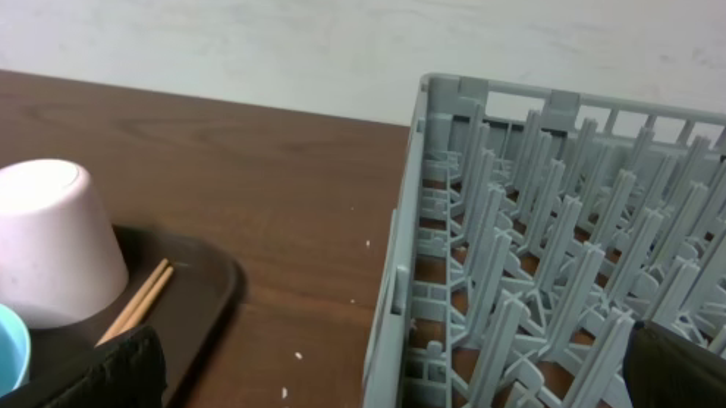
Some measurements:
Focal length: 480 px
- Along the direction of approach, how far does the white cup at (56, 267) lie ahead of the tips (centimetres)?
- ~15.4 cm.
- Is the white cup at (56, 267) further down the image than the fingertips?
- No.
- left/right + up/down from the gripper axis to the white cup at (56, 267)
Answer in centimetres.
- Left by 18.8 cm, down by 8.2 cm.
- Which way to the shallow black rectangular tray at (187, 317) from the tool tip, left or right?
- Left.
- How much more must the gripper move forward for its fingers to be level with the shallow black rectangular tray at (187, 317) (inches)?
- ~6.7 in.
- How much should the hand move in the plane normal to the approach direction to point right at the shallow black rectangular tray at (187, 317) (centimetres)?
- Left by 12.7 cm, down by 13.1 cm.
